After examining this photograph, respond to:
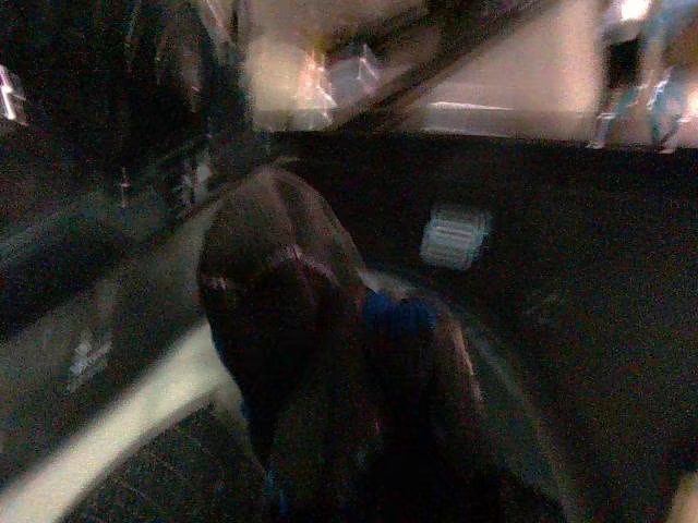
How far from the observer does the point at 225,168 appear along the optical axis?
1.212 feet

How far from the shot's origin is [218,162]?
1.202ft
